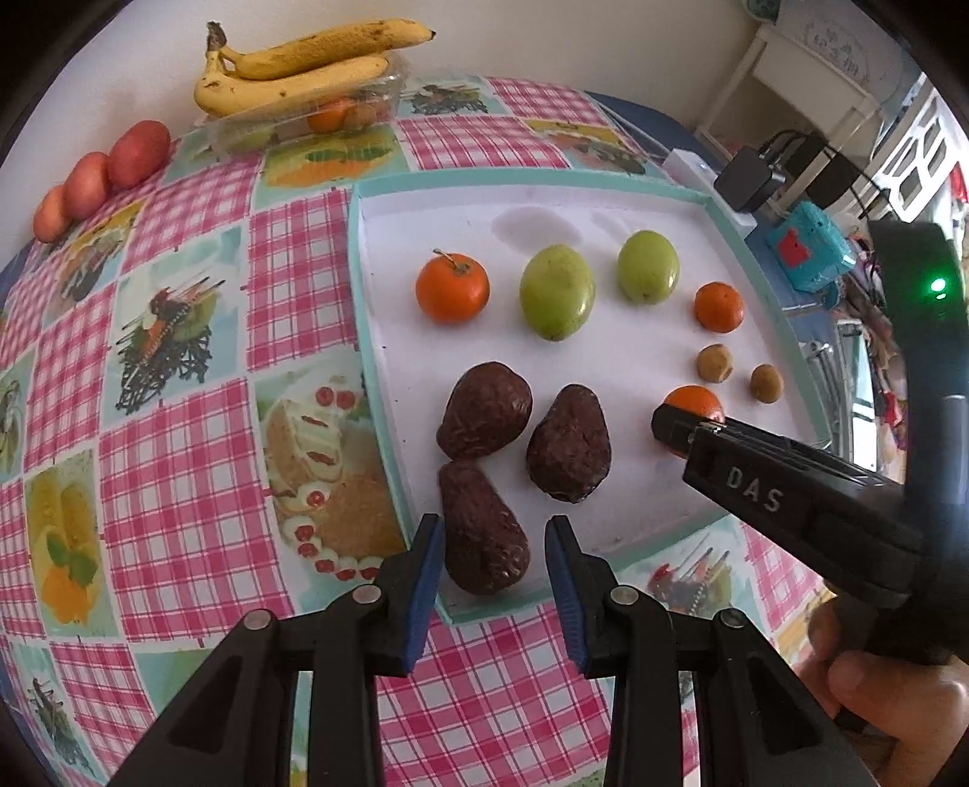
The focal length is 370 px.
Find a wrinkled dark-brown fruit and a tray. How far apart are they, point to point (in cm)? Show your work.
Wrinkled dark-brown fruit: at (486, 545), depth ≈ 12.8 cm
Tray: at (630, 353), depth ≈ 19.9 cm
Gap across the image ≈ 11.6 cm
Depth gap = 19.9 - 12.8 = 7.1 cm
Total distance = √(gap across the image² + depth gap²) = √(11.6² + 7.1²) = 13.6 cm
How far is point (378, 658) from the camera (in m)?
0.060
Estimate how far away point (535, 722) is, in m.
0.133
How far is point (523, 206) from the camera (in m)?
0.218
